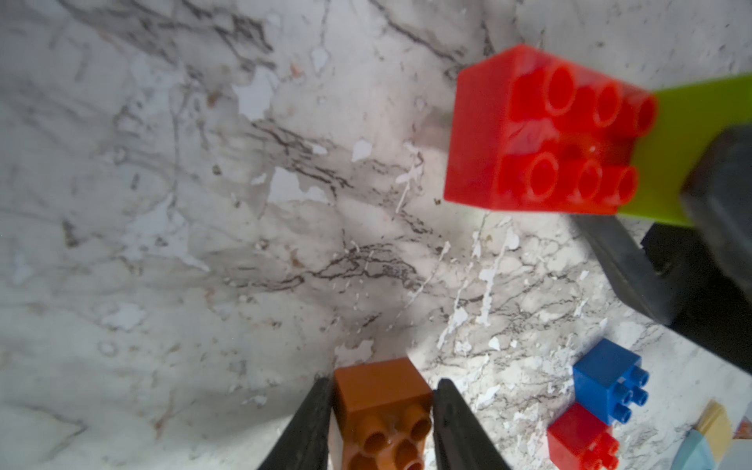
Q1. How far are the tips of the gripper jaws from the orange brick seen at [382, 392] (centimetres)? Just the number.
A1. 0.9

